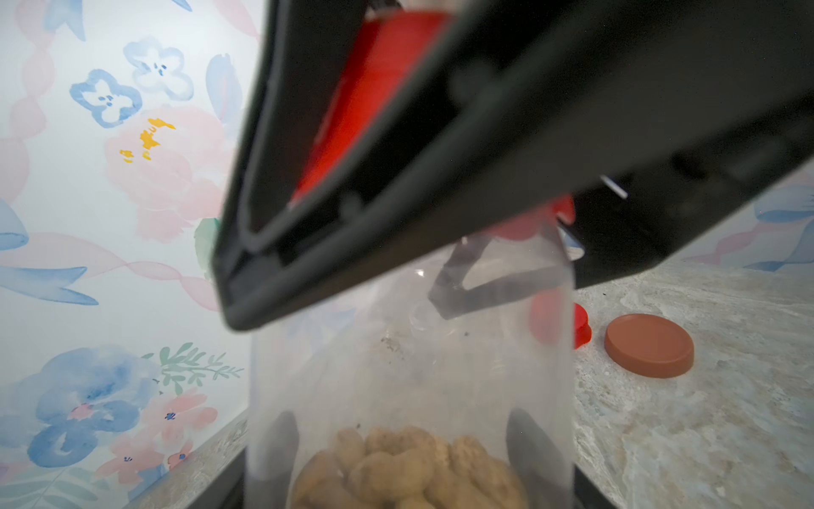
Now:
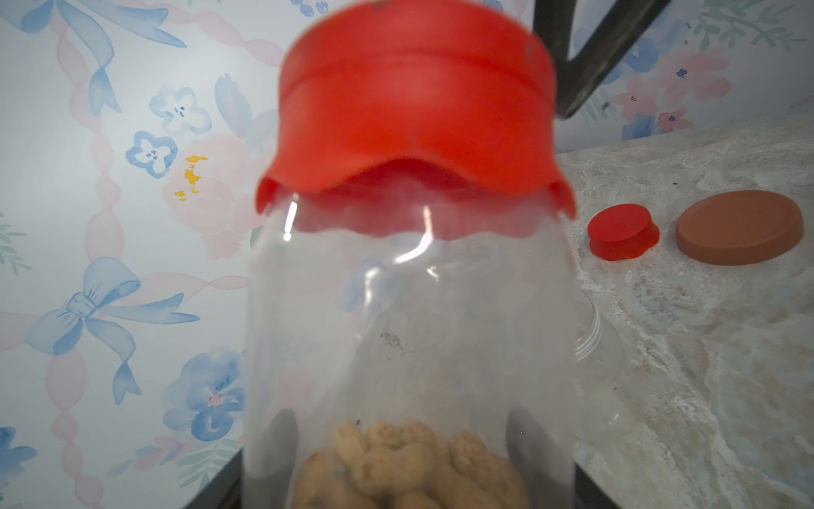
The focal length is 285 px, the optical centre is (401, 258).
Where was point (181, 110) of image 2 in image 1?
[161, 68]
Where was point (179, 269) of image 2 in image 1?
[91, 238]
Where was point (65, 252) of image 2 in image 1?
out of view
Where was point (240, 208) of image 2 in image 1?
[195, 192]
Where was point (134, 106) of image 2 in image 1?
[103, 42]
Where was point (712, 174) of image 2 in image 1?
[632, 295]
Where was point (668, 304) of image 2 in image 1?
[596, 399]
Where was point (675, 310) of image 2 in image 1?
[601, 406]
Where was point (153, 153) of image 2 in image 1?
[108, 98]
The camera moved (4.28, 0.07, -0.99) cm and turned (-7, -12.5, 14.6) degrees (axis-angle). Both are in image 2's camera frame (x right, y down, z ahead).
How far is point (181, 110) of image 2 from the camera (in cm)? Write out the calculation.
Same point in image 1: (161, 68)
Lens distortion: small, but non-square pixels can throw off triangulation
Depth ≈ 43.3 cm
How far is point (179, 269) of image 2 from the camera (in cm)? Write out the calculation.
Same point in image 1: (91, 238)
Lens distortion: small
With the camera's turn undone = (91, 238) rotated by (7, 12.5, -14.6) degrees = (202, 268)
Shift in x = 202 − 179 = 23 px
Pixels from centre = 202 − 401 = -199 px
Depth = (focal length × move right − pixels from centre × move ahead) / shift = (285 × 4.28 − (-199) × (-0.99)) / 23 = (1219.8 − 197.01) / 23 = 1022.79 / 23 = 44.5 cm
